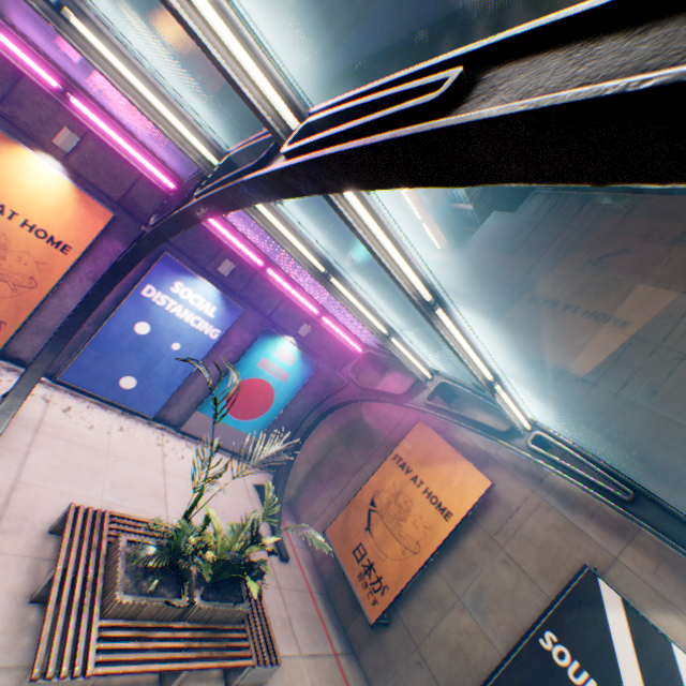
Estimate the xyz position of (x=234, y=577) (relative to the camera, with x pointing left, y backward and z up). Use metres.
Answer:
(1.93, -6.07, -4.14)

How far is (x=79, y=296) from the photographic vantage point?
28.0 feet

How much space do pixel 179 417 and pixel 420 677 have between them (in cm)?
924

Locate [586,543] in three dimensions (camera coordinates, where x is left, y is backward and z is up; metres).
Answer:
(-5.02, -7.06, -4.14)

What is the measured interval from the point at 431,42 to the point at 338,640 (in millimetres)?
15259

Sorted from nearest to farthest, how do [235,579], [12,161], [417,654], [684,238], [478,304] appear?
[235,579], [12,161], [417,654], [684,238], [478,304]

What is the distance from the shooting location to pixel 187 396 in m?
10.8

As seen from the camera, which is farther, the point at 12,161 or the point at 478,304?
the point at 478,304

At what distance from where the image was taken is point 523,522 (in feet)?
26.0

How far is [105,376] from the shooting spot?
939cm

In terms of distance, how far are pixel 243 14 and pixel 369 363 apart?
27.2 meters

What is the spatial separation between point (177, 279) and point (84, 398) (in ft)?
13.6

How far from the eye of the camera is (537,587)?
7172mm

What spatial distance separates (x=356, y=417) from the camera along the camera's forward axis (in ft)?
41.9

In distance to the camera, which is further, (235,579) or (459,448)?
(459,448)

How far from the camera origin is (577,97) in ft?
3.02

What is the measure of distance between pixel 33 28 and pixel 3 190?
3.11m

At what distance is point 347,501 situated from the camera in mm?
11117

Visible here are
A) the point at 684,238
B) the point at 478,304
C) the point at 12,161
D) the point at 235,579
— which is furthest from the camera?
the point at 478,304

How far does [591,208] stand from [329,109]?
39.7 feet

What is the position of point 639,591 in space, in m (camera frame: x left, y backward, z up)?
(-5.43, -6.29, -4.55)

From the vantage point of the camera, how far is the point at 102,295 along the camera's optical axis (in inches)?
295

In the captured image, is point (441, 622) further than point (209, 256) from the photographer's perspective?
No
